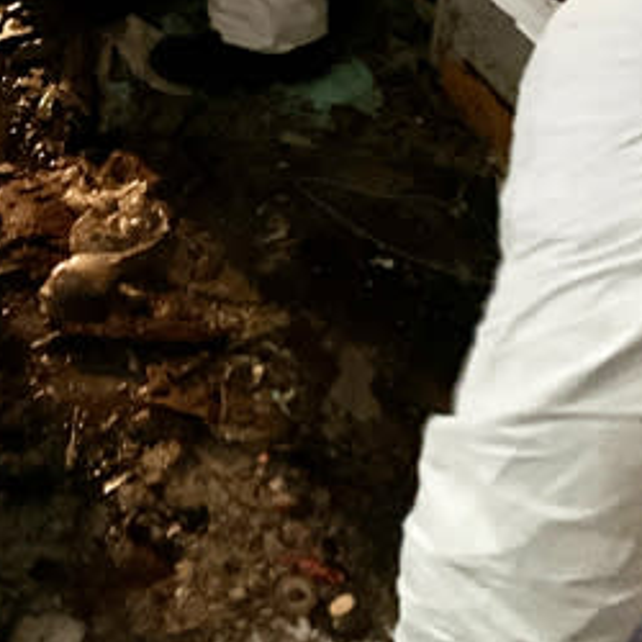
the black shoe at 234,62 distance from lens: 3.2m.
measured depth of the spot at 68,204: 3.0m.
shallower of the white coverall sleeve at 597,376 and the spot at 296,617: The white coverall sleeve at 597,376.
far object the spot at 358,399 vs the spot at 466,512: The spot at 358,399.
